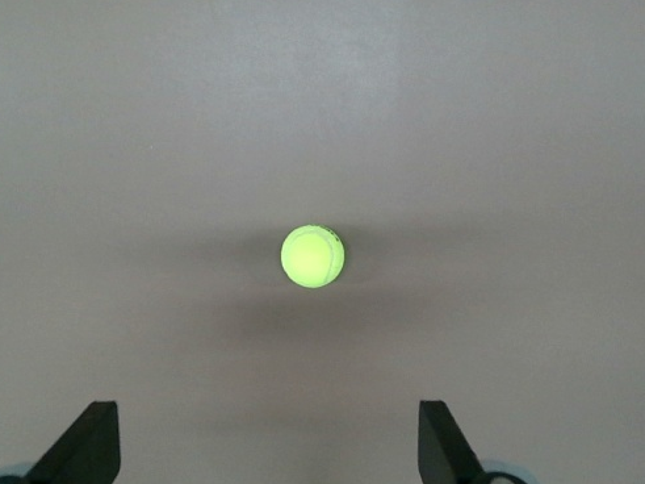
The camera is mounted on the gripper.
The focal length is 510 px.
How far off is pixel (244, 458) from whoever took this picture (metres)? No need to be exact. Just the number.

0.62

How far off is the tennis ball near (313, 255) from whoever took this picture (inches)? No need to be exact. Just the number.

19

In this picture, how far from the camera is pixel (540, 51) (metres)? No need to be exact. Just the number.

0.52

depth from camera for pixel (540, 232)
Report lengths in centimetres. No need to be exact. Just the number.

56

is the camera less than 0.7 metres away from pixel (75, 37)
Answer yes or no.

Yes

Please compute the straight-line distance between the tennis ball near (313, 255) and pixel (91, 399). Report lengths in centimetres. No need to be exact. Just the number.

34

